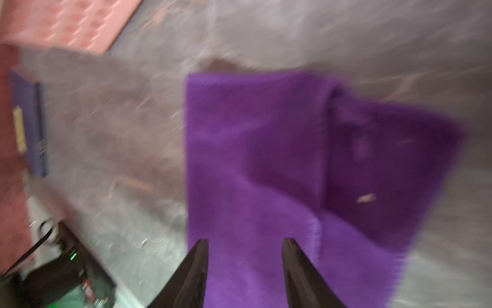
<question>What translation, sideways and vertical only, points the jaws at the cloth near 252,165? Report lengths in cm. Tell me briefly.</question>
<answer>Just 0.7 cm right and 1.7 cm up.</answer>
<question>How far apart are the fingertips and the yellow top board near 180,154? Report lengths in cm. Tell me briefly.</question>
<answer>There isn't a yellow top board in this view.</answer>
